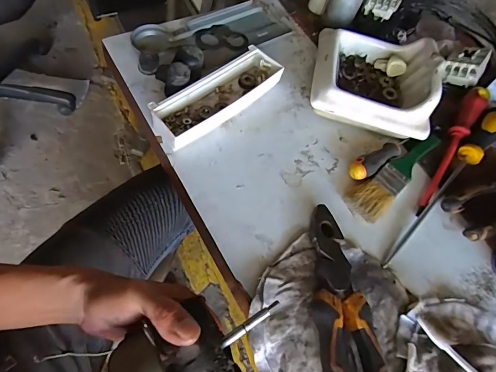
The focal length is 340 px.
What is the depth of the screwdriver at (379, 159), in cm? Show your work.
Edge pixels: (349, 175), (404, 147)
Actual size across the line of sight ~ 7.6 cm
Apparent size = sqrt((404 - 349)**2 + (175 - 147)**2) = 62 px
Distance from the camera = focal length * actual size / apparent size = 340 * 7.6 / 62 = 41.7 cm
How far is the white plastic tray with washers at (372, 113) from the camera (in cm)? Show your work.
Edge pixels: (311, 84), (442, 84)
Actual size across the line of sight ~ 17.5 cm
Apparent size = 442 - 311 = 131 px
Distance from the camera = focal length * actual size / apparent size = 340 * 17.5 / 131 = 45.4 cm
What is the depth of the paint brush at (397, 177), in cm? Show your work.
Edge pixels: (433, 133), (364, 220)
Actual size across the line of sight ~ 13.4 cm
Apparent size = sqrt((433 - 364)**2 + (220 - 133)**2) = 111 px
Distance from the camera = focal length * actual size / apparent size = 340 * 13.4 / 111 = 41.0 cm
